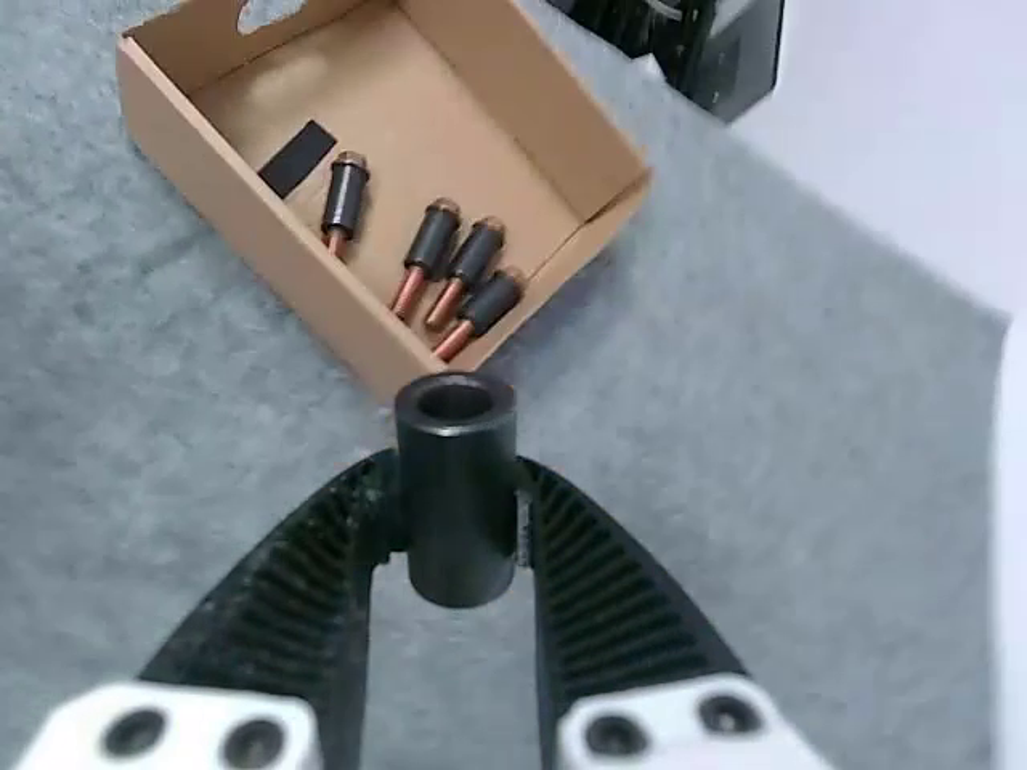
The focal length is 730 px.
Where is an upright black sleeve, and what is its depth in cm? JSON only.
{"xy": [461, 483], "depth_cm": 11.9}
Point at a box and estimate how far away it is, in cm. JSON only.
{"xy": [211, 178], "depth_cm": 31.1}
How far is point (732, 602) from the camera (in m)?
0.433
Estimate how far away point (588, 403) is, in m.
0.424
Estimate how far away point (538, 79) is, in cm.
39.4
